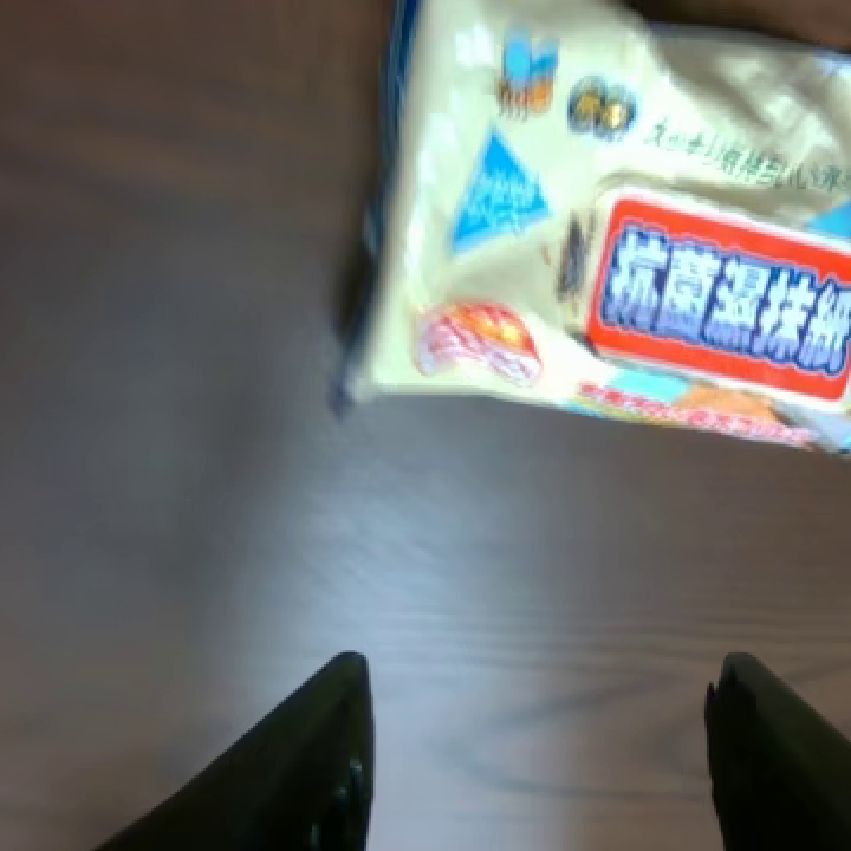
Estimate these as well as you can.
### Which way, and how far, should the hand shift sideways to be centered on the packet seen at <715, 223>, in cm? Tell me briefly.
4.9 centimetres right, approximately.

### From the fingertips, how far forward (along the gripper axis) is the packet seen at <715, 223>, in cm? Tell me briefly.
The packet seen at <715, 223> is 14.1 centimetres ahead.

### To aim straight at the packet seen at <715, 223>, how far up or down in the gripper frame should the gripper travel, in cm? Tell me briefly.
Approximately 3.0 centimetres up.

